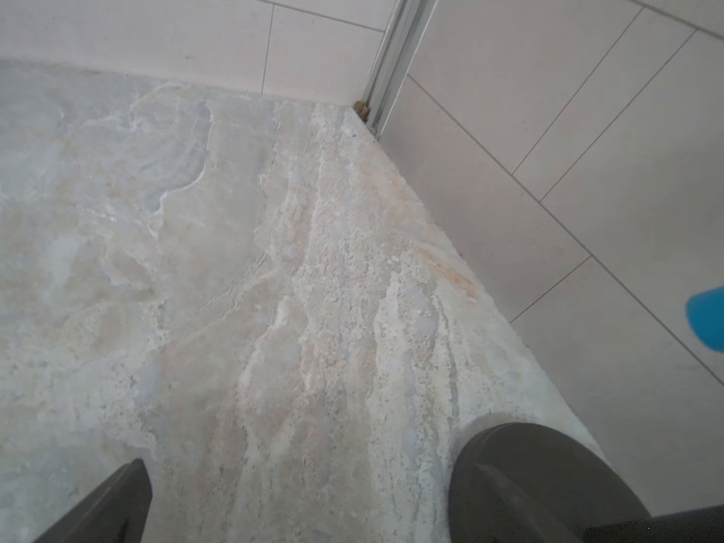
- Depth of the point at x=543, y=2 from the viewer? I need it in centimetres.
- 30.1 cm.
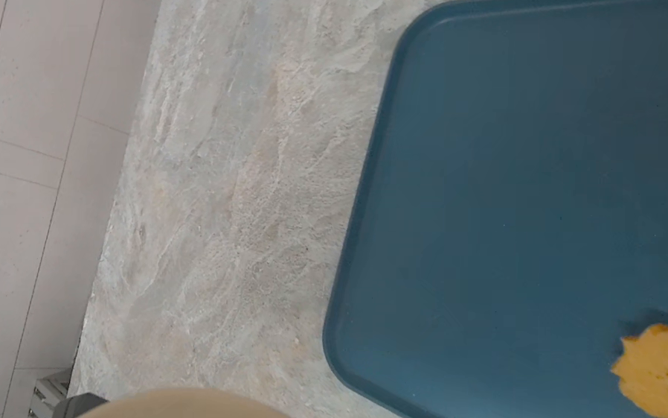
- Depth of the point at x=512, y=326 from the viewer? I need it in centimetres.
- 35.4 cm.
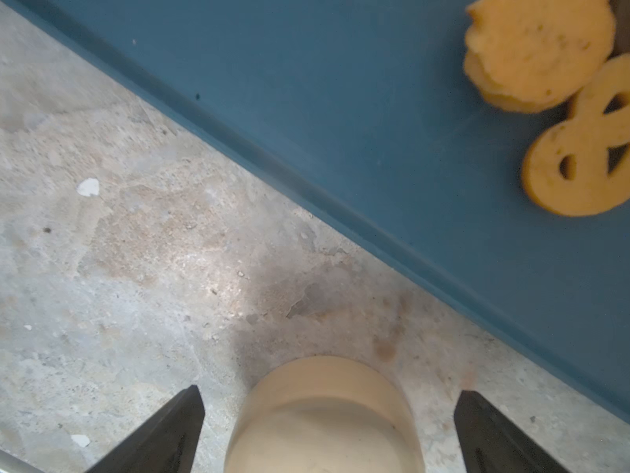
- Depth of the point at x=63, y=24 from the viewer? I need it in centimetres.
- 10.4 cm.
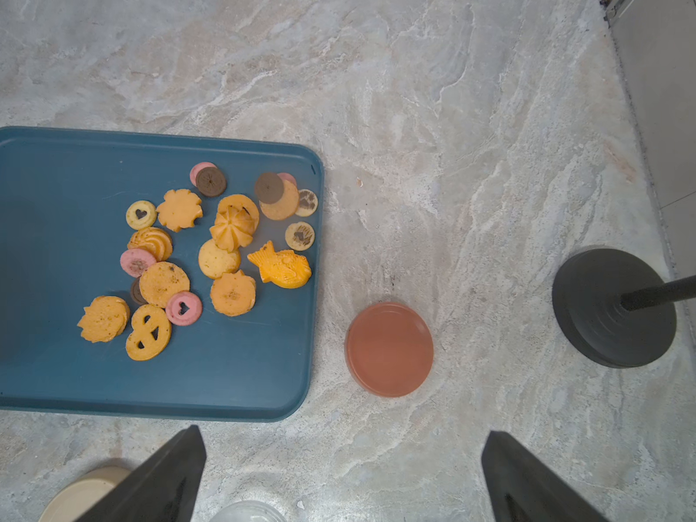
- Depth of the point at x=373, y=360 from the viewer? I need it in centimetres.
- 26.7 cm.
